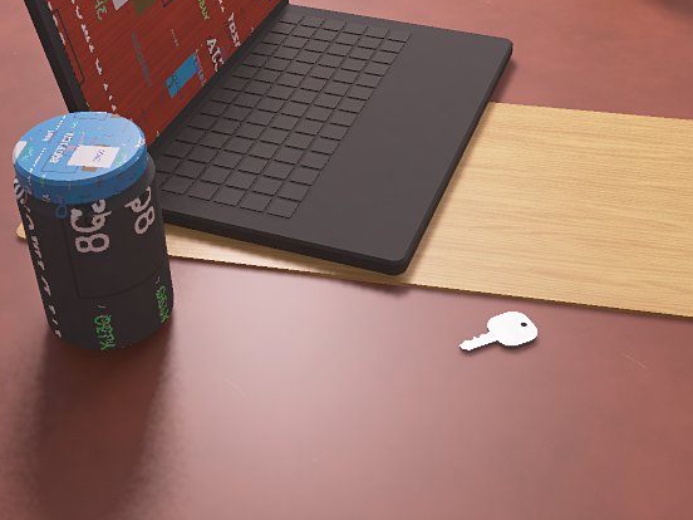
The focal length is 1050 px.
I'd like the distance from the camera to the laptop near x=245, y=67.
Approximately 81.8 cm.
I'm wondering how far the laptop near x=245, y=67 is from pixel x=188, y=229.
Approximately 19.0 cm.
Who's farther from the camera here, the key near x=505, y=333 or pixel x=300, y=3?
Pixel x=300, y=3.
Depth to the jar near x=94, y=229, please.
Approximately 54.0 cm.
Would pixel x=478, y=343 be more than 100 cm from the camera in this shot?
No.
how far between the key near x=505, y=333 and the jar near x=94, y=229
Approximately 23.9 cm.
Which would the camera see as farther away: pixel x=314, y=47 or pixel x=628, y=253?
Pixel x=314, y=47.
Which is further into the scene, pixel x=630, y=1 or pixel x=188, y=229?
Pixel x=630, y=1.
